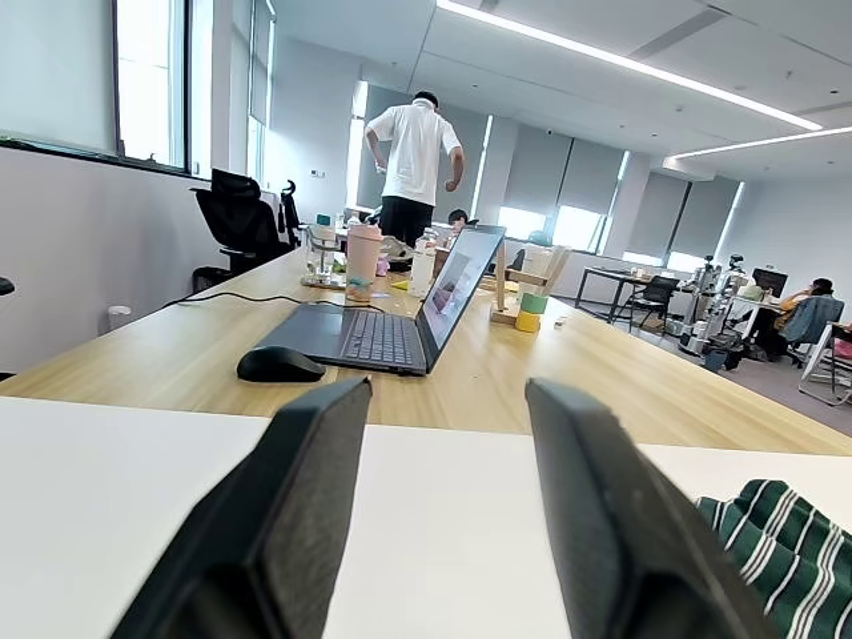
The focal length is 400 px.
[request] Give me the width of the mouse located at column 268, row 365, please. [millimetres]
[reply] About 40 millimetres, judging by the image.
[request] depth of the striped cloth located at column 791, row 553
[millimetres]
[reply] The depth is 254 millimetres.
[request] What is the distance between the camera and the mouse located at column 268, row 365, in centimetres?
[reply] Looks like 44.2 centimetres.
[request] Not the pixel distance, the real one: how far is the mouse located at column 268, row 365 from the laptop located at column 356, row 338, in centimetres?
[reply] The distance is about 18.4 centimetres.
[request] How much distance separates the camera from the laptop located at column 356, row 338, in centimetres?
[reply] Somewhere near 61.1 centimetres.
